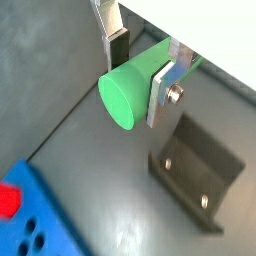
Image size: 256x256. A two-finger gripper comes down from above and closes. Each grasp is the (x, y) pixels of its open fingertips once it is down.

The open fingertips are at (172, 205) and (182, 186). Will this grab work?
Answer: Yes

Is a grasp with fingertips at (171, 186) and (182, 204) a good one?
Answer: No

